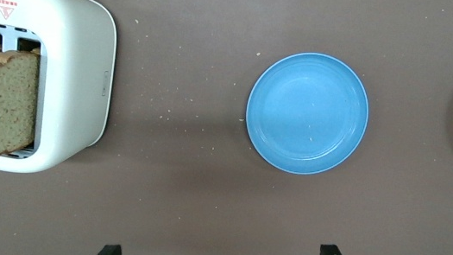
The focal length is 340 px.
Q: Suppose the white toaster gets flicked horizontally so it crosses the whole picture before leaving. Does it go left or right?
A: right
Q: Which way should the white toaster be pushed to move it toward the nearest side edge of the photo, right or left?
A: left
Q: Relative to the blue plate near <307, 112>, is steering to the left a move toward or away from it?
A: away from
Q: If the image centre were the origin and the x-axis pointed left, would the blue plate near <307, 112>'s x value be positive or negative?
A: negative
